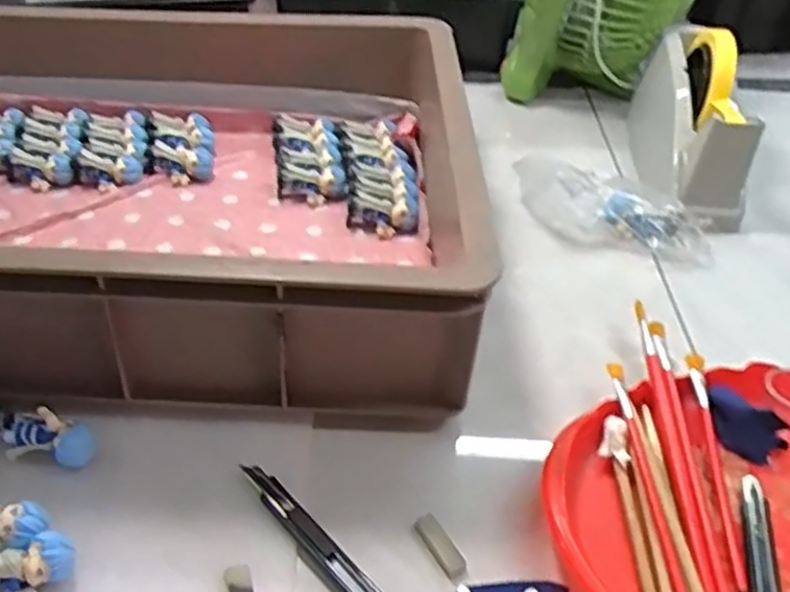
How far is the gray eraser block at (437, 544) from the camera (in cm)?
42.1
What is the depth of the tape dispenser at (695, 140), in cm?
67.8
